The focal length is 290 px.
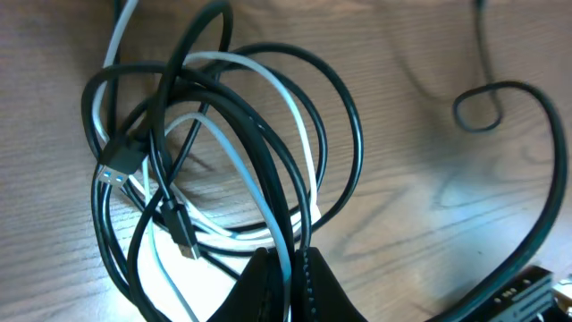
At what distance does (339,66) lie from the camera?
0.258m

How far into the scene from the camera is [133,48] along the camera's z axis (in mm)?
192

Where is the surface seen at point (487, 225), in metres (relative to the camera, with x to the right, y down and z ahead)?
(0.271, 0.087, 0.391)

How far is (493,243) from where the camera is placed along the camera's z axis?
40.4cm

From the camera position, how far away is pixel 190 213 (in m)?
0.218

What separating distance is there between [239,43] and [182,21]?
41 millimetres

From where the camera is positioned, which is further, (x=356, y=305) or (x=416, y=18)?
(x=356, y=305)

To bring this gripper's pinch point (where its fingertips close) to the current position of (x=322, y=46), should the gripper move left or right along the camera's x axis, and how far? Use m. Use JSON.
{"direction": "right", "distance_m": 0.030}

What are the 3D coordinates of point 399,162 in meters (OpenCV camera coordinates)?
(0.118, 0.001, 0.306)

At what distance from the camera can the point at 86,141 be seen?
0.619 ft

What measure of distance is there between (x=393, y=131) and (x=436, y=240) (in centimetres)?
15.5

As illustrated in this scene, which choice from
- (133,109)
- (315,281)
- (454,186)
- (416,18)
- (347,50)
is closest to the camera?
(315,281)

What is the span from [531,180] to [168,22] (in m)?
0.504

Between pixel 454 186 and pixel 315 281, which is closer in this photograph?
pixel 315 281

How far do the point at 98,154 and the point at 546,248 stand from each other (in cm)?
62.7

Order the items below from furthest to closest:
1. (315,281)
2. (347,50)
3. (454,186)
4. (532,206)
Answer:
(532,206)
(454,186)
(347,50)
(315,281)

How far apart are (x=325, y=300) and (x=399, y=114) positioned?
0.268 m

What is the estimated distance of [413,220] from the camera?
0.329m

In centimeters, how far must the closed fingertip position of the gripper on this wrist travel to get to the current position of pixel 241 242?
15.2

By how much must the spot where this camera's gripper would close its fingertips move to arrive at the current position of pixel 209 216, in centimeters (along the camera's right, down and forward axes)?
(-6.1, 1.0, 13.5)

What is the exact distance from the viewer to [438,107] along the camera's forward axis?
317 millimetres

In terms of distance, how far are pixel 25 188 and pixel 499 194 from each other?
0.498m

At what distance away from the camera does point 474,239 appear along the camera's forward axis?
0.383 m

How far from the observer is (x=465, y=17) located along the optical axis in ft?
1.025

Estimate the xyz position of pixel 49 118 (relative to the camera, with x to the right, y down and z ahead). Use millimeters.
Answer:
(-149, -27, 179)

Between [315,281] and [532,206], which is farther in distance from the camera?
[532,206]

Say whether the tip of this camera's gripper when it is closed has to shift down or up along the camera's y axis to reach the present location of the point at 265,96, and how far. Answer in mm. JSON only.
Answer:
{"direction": "up", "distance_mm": 86}
